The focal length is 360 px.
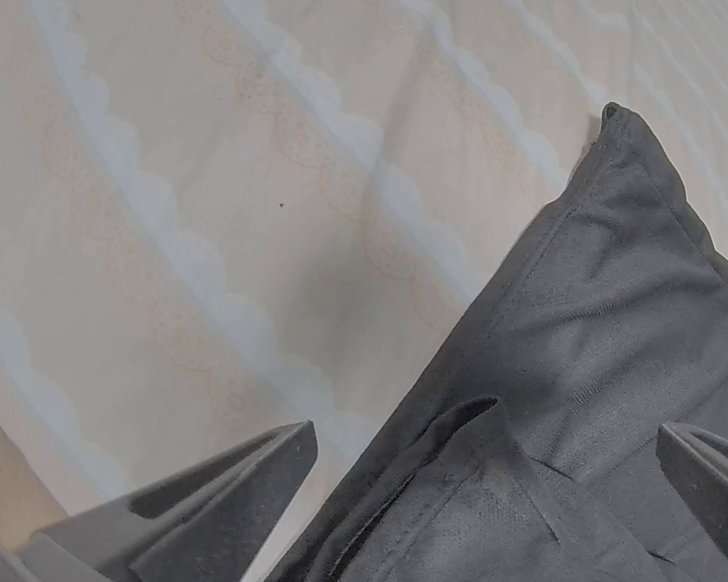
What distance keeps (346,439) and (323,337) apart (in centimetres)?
3.9

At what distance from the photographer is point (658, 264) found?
15.4 centimetres

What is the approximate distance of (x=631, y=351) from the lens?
0.486 feet

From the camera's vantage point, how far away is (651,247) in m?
0.153

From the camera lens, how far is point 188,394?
125 mm

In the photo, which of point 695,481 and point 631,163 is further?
point 631,163

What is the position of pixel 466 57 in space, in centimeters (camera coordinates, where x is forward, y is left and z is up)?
(15.8, -4.6, 12.1)

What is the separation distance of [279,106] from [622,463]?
0.763 feet

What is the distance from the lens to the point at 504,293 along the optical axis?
0.144 metres

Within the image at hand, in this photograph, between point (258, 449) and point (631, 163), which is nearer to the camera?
point (258, 449)

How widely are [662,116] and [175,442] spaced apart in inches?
13.20

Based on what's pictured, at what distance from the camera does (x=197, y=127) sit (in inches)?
5.24

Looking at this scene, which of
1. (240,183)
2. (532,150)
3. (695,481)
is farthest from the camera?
(532,150)

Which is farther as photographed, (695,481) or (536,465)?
(536,465)

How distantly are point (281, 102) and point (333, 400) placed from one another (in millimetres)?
117

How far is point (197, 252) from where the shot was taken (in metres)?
0.130

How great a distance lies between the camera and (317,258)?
0.449ft

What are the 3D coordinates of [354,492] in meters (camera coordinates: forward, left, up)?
(0.129, 0.007, -0.075)

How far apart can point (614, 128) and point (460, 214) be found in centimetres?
10.4

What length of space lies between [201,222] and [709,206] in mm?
318

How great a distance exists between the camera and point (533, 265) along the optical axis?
14.6cm

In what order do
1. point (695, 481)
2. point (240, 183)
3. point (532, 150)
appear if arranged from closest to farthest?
point (695, 481)
point (240, 183)
point (532, 150)

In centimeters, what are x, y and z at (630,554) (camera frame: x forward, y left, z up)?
(13.5, -12.9, -15.1)
